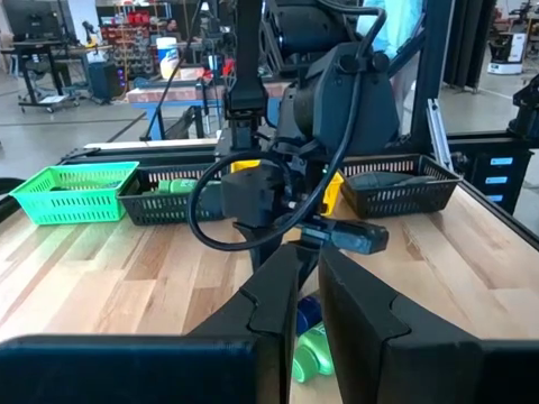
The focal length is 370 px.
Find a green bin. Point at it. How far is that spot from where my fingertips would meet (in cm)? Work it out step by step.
Where the fingertips would meet: at (311, 268), depth ~ 11.0 cm
Green bin: at (81, 202), depth ~ 51.1 cm
Ahead = object depth - fingertip depth = 51.1 - 11.0 = 40.1 cm
Right of the fingertips ~ -28.7 cm
Down from the fingertips ~ -2.3 cm
Straight-line distance = sqrt(ahead**2 + right**2 + down**2) = sqrt(40.1**2 + (-28.7)**2 + (-2.3)**2) = 49.4 cm
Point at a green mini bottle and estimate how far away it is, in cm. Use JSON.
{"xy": [311, 357], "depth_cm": 28.6}
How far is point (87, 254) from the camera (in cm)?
46.1
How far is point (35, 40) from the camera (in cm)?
432.7
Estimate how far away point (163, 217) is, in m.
0.513
